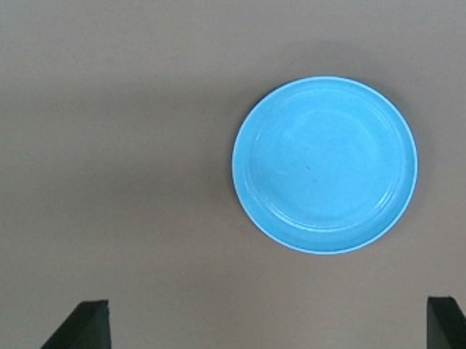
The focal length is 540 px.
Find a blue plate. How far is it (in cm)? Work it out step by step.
Position in the image: (323, 155)
Endpoints: (233, 165), (416, 165)
Size in pixels = 416 - 233 = 183 px
Physical size ~ 19.6 cm
Distance = focal length * physical size / size in pixels = 540 * 19.6 / 183 = 57.8 cm
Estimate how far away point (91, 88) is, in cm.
59.0
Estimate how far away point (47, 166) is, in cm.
60.8
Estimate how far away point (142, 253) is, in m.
0.626
